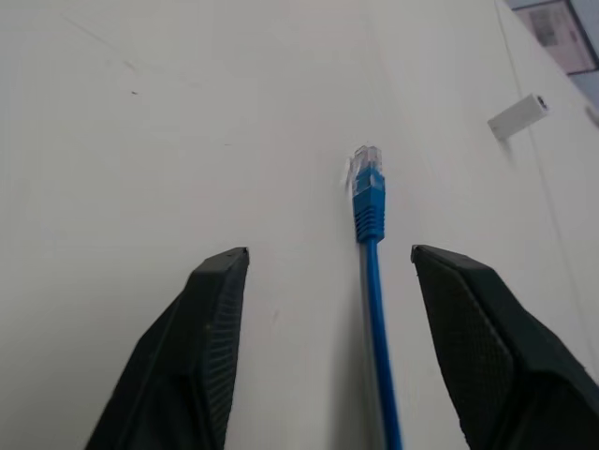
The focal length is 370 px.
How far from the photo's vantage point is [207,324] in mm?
66

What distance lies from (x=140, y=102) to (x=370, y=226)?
0.09m

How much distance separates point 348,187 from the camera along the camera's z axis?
0.15 metres

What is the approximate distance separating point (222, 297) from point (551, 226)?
313 mm

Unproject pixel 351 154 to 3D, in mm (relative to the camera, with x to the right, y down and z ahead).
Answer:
(26, -32, 165)

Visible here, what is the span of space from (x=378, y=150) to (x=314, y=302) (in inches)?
3.52

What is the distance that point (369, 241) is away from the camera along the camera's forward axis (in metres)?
0.14

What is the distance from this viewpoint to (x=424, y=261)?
93 mm

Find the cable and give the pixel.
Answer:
(372, 219)

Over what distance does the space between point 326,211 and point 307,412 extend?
0.07m

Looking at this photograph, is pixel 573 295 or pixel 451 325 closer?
pixel 451 325

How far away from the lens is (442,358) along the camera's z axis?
8.5 centimetres

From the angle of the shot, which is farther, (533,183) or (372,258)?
(533,183)

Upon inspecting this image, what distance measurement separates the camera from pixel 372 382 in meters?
0.12

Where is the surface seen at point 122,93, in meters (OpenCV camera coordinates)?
(-0.053, -0.041, 0.114)

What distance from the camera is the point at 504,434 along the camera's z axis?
62 millimetres

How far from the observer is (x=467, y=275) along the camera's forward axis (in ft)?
0.24
